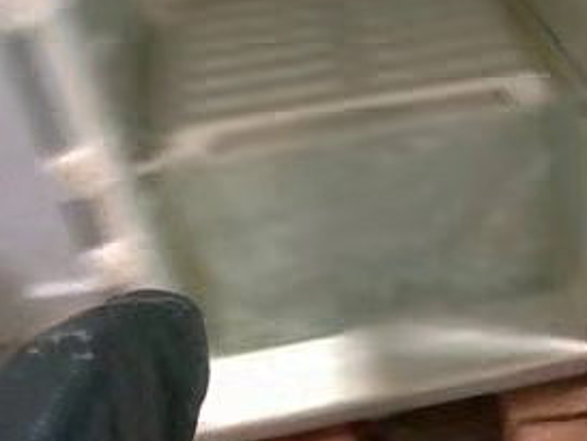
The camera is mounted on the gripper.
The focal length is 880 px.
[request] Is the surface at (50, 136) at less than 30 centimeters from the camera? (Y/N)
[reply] N
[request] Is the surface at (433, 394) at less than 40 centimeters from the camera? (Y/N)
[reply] N
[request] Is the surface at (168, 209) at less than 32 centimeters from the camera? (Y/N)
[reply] N
